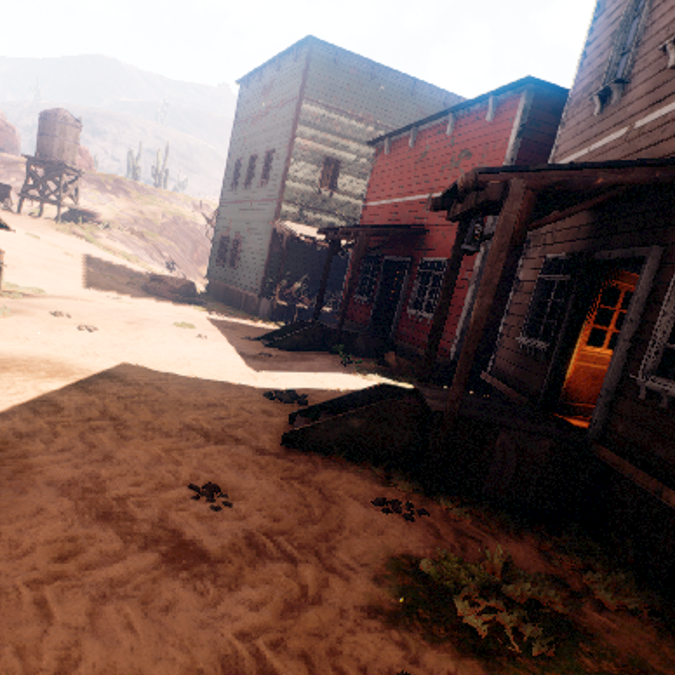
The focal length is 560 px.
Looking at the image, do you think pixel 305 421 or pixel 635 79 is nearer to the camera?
pixel 305 421

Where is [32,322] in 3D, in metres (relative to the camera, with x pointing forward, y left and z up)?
(11.48, 6.75, 0.34)

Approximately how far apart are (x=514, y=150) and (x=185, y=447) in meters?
10.3

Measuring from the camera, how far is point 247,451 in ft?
22.2

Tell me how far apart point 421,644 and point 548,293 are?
24.7 feet

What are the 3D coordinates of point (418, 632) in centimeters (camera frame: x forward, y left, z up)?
(386, -54, -207)

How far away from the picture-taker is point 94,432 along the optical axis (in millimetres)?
6105

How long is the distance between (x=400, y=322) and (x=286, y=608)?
1294cm

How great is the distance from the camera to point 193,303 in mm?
24618

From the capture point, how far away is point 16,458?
493 centimetres

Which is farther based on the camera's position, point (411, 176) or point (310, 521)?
point (411, 176)

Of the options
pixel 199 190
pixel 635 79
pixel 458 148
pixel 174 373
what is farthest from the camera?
pixel 199 190

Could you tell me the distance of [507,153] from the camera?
13237 mm

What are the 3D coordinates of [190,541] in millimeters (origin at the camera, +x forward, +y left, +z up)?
(4242, 1197, -1646)

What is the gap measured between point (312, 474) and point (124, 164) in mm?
80408

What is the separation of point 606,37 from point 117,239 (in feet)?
106

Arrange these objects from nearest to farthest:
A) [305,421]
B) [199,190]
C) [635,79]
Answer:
[305,421] → [635,79] → [199,190]

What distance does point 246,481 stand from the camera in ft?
18.9

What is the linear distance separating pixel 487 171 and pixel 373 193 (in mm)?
13670

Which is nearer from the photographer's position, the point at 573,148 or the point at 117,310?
the point at 573,148

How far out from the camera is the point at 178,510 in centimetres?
475

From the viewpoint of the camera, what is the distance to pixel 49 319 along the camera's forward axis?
12.2m

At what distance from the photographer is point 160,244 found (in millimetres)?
42804
